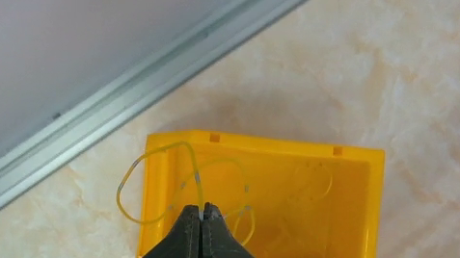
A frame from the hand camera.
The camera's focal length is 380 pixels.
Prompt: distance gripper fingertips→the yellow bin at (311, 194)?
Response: about 0.22 m

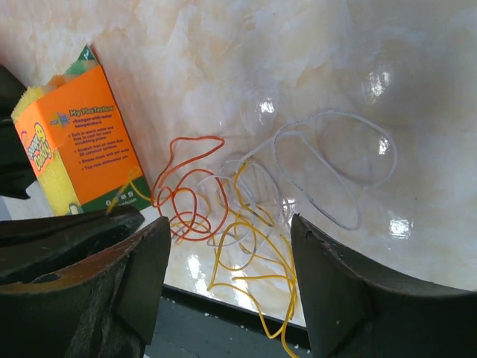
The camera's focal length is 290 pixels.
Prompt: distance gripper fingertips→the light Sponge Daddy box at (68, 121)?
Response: about 0.18 m

